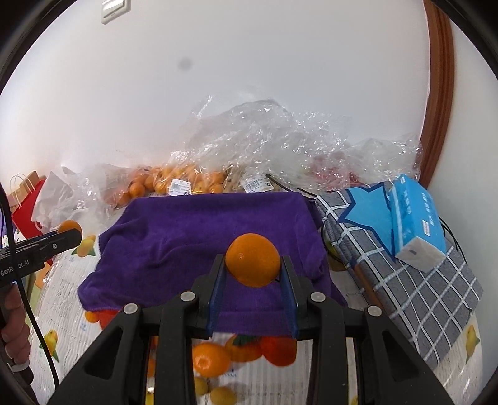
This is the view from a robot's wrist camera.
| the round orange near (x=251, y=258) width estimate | 3 centimeters. |
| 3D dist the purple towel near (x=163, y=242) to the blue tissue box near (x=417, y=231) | 39 centimeters. |
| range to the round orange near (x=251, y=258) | 11 centimeters. |
